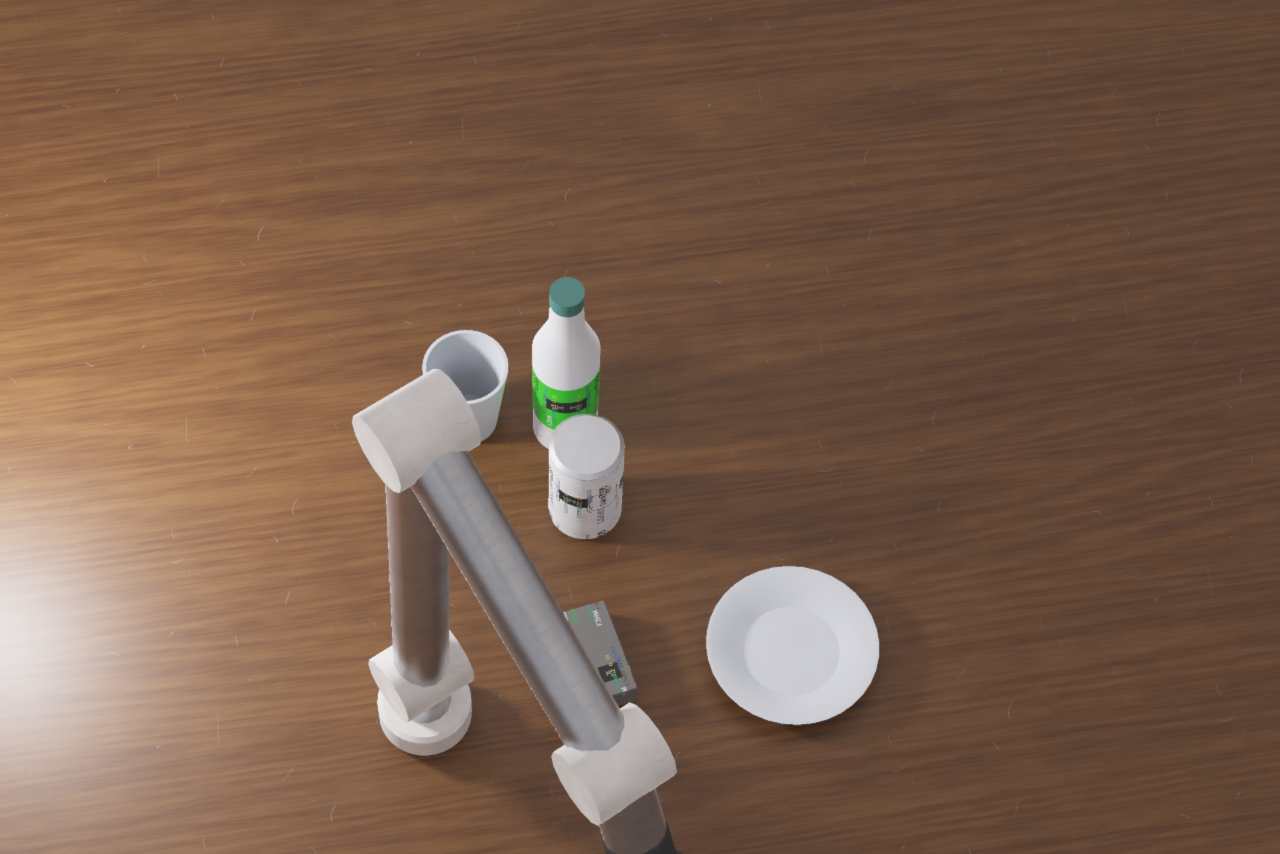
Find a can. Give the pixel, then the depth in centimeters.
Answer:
(586, 476), 232.3 centimeters

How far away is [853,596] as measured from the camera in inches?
94.01

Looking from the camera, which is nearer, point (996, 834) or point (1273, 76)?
point (996, 834)

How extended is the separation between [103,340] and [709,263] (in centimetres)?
57.7

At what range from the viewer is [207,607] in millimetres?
2383

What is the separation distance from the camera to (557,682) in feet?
6.149

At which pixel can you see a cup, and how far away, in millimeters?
(472,372), 2465 millimeters

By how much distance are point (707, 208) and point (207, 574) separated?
0.604m

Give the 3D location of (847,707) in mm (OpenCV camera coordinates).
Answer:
(180, 244, 2336)

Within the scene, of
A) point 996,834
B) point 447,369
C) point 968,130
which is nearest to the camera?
point 996,834

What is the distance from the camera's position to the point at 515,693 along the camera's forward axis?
2352mm

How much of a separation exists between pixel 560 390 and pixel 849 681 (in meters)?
0.360

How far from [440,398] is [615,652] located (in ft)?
1.869

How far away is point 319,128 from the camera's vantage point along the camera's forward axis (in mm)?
2638

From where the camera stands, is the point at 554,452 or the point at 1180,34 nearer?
the point at 554,452

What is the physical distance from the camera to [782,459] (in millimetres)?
2474

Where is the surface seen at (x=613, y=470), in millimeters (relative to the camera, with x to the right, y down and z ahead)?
(-23, 38, 2329)

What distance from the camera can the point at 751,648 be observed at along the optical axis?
2376 mm

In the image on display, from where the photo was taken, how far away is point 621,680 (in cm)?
233.1
